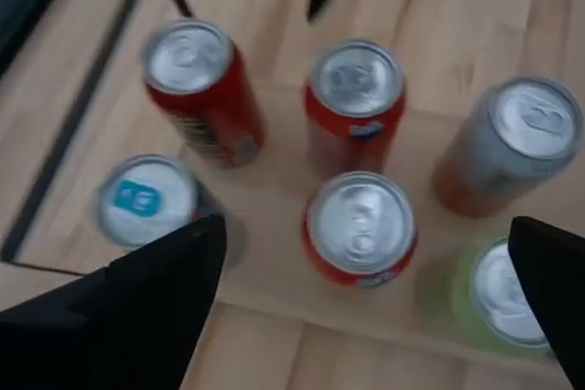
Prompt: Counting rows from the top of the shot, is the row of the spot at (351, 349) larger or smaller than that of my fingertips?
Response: larger

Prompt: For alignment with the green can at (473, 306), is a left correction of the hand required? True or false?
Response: false

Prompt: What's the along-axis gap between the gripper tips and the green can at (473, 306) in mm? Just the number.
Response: 74

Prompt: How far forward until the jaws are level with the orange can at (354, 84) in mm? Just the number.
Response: 153

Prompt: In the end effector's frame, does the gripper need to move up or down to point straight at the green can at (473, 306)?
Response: down

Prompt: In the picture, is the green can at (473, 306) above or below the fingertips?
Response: below

